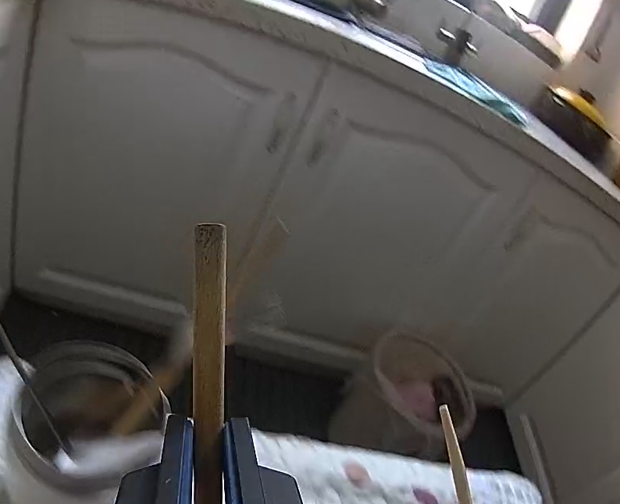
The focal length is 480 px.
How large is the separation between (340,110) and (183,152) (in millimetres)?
269

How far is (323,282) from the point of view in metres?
0.99

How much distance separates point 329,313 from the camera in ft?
3.43

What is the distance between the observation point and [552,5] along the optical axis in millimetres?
1306

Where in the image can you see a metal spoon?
(10,346)

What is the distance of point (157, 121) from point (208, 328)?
700 millimetres

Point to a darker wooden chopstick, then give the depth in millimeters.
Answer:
(208, 308), 116 millimeters

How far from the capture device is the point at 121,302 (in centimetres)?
96.2

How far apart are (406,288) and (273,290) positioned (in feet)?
0.93

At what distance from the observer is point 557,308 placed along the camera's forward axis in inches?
43.37

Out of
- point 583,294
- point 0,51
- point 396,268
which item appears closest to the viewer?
point 0,51

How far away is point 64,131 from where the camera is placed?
28.37 inches

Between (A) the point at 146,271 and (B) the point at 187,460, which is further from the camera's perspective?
(A) the point at 146,271

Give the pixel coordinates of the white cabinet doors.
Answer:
(170,143)

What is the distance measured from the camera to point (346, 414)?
3.331ft

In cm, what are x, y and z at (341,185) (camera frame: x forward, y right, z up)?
(85.2, 5.8, 11.8)

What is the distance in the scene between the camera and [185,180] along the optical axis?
31.99 inches

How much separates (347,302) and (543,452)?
740 mm

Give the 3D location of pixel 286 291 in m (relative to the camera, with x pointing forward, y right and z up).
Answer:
(0.995, -0.048, -0.082)

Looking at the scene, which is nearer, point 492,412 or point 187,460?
point 187,460
